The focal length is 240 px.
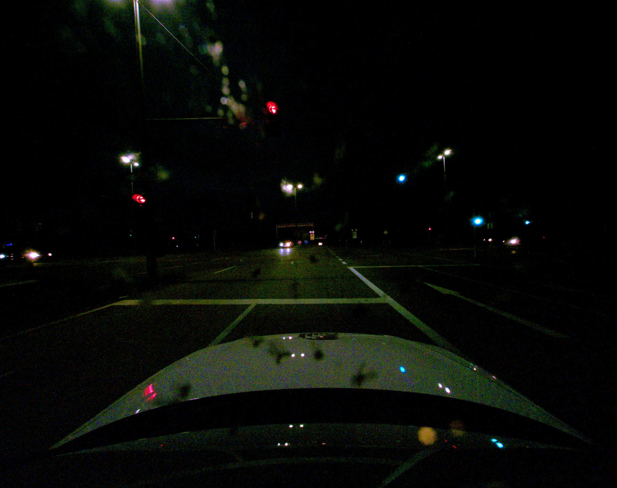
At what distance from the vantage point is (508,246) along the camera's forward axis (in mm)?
26963

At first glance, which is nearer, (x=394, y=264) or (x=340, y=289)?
(x=340, y=289)

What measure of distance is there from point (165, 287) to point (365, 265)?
33.2 feet

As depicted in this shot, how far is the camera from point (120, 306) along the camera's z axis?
619 cm

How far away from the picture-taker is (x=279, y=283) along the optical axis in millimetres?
8877

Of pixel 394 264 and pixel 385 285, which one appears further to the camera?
pixel 394 264

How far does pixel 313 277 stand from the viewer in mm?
10103

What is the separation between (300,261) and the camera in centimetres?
1841

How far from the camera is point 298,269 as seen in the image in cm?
1306

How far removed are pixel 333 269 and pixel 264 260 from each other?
8593 mm

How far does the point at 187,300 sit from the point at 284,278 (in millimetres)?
4034

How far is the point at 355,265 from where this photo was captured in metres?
14.1

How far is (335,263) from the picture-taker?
15.6m

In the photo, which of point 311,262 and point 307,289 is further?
point 311,262

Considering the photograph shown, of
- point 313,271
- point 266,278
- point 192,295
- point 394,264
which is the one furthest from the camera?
point 394,264

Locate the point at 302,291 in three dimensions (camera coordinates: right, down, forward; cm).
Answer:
(-18, 143, 749)

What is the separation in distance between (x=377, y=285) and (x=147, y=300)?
6.66 meters

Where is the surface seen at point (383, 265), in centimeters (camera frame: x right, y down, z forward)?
(443, 122, 1416)

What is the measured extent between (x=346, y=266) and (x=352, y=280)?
16.8 feet

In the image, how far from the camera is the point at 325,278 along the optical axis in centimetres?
976

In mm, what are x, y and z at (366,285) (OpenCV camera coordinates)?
(1935, 1353, 8080)

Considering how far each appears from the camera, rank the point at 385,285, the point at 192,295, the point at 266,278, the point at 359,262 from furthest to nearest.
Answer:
the point at 359,262 > the point at 266,278 > the point at 385,285 > the point at 192,295

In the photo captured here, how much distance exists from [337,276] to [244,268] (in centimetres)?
630
